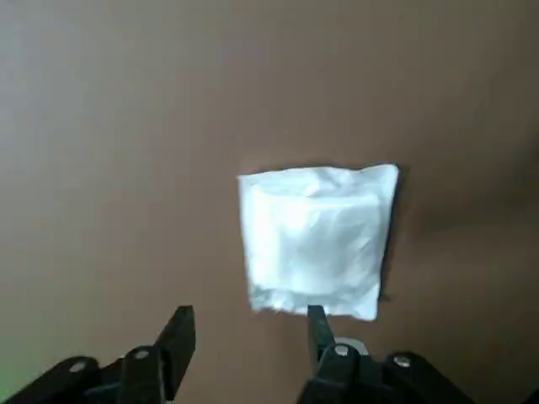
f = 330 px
For the fingertips to meet the white gauze packet, what sideways, vertical and forward/back shift is required?
34 mm right, 39 mm up and 38 mm forward to get there.
